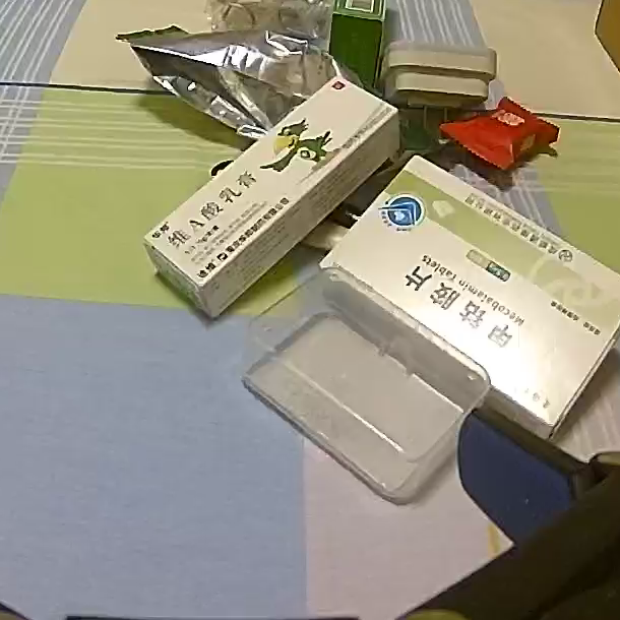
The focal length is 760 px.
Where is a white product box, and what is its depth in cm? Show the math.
Location: (292, 177)
Edges: (243, 152), (310, 228)
Span in pixels = sqrt((310 - 243)**2 + (228 - 152)**2) = 101 px
Real span ~ 4.5 cm
Depth = focal length * real span / span in pixels = 760 * 4.5 / 101 = 33.9 cm
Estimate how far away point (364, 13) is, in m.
0.411
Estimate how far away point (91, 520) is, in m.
0.252
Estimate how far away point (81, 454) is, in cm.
27.1
